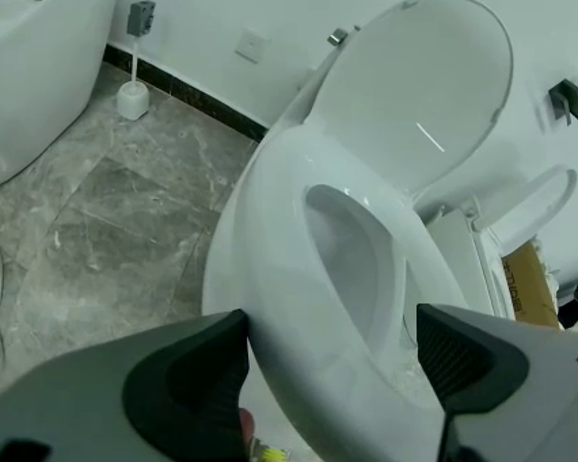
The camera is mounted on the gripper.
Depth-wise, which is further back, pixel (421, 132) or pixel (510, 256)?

pixel (510, 256)

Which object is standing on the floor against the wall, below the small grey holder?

A small white rounded base is on the floor below the grey holder.

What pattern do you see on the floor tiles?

grey marble-like veining

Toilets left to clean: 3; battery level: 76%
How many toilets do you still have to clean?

3 toilets

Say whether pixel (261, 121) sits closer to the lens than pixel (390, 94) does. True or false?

false

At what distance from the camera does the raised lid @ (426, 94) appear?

approx. 11.0 inches

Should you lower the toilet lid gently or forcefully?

Gently

